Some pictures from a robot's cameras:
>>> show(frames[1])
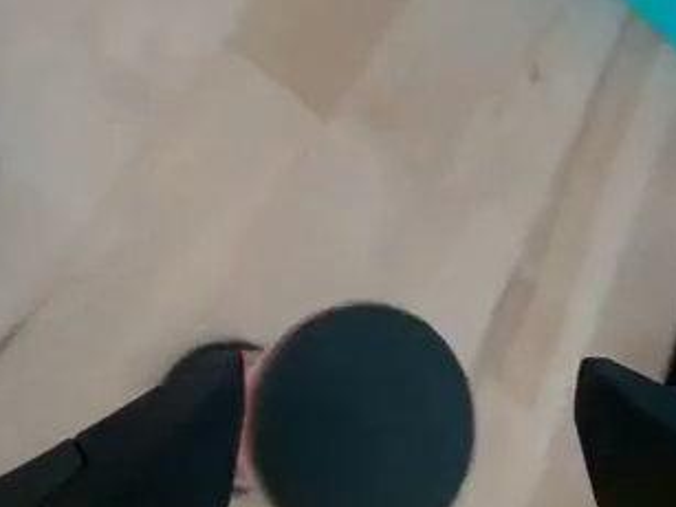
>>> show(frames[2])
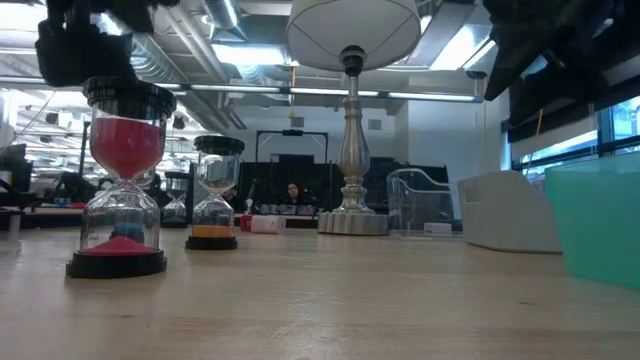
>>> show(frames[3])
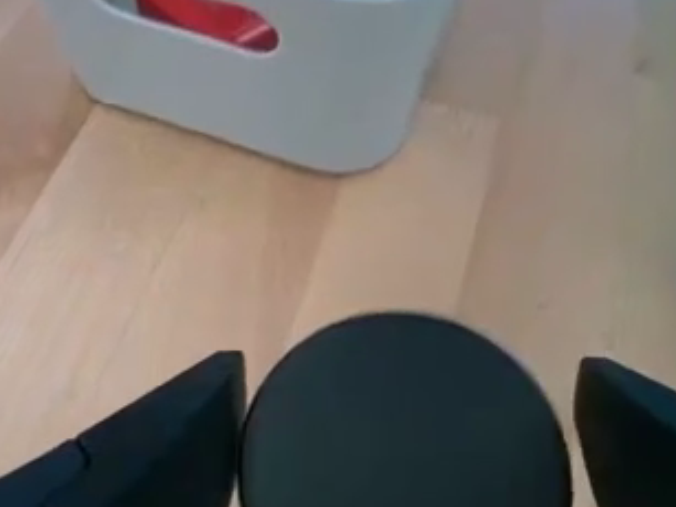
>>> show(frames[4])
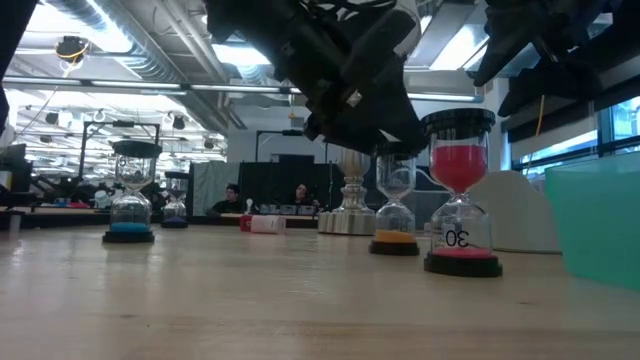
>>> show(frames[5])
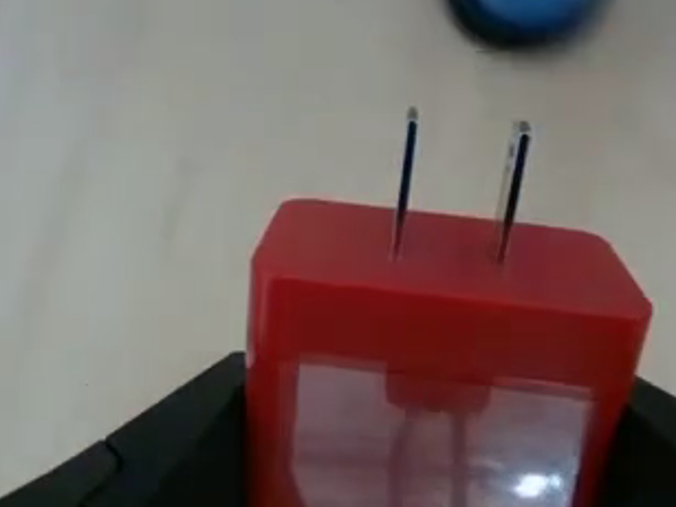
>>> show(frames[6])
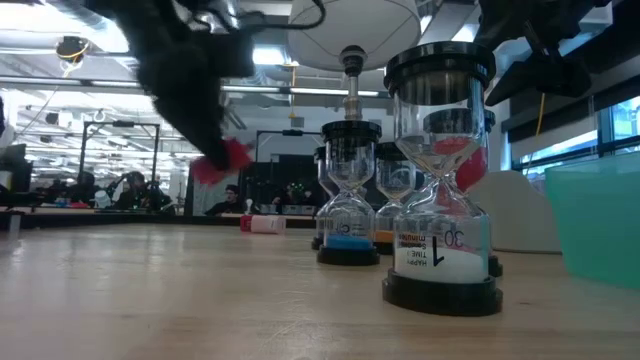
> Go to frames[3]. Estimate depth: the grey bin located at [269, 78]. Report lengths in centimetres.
The grey bin located at [269, 78] sits about 20.6 centimeters away.
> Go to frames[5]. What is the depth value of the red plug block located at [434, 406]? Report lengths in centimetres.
It's roughly 8.4 centimeters from the lens.
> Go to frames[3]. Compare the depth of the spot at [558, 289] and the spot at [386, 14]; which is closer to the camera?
It looks like the spot at [386, 14] is nearer.
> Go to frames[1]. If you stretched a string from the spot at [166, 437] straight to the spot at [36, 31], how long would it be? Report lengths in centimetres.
About 18.4 centimeters apart.
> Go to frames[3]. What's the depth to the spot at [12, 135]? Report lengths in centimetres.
24.5 centimeters.
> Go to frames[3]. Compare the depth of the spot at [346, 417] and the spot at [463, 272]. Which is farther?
Looks like the spot at [463, 272].
